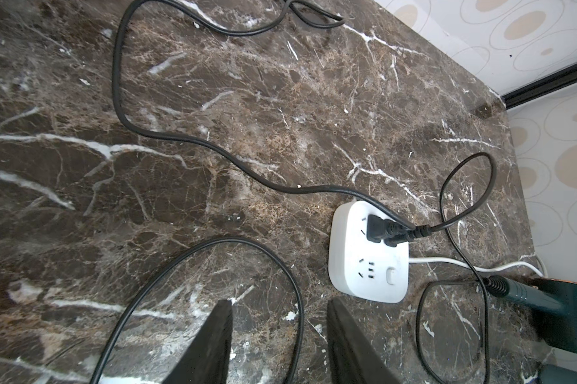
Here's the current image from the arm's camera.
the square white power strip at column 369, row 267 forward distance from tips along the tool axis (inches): 4
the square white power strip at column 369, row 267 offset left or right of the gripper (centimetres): 10 right
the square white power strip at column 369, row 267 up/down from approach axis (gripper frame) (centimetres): 9 down
